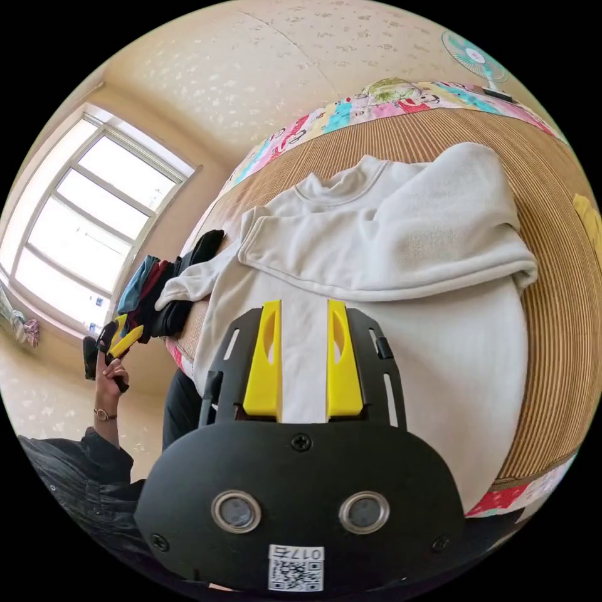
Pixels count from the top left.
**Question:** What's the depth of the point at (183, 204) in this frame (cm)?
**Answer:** 137.9 centimetres, roughly.

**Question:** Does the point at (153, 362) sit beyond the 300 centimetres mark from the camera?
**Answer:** no

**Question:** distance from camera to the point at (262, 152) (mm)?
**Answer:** Roughly 952 millimetres.

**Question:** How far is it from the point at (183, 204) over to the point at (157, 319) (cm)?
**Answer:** roughly 147.1 centimetres

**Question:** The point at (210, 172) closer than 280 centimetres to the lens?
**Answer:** yes

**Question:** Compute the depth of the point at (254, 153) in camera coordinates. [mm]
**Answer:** 1092 millimetres, roughly.

